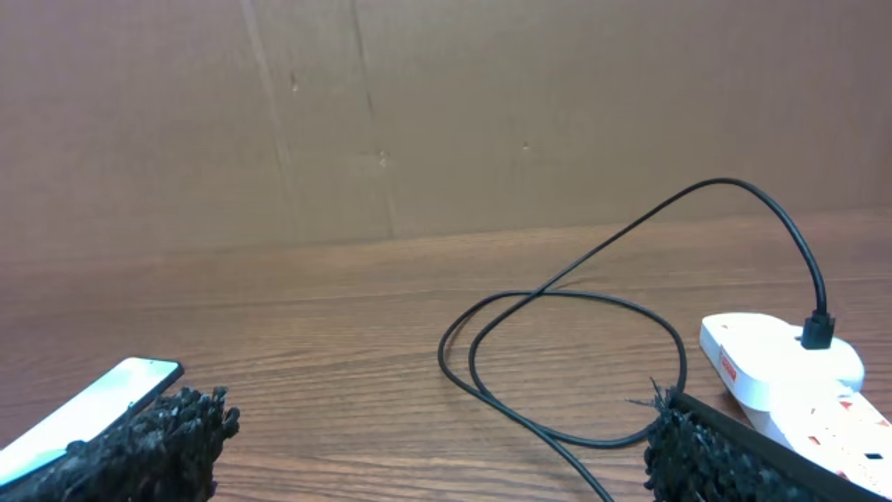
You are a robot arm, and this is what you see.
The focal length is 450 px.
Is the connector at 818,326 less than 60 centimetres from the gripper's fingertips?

Yes.

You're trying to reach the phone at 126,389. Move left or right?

left

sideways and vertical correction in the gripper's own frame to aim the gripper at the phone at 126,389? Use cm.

left: 28.3, then down: 20.8

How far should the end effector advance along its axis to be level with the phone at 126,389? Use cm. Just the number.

23.7

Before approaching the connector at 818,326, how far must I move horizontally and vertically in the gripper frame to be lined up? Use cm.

right: 23.7, then down: 9.1

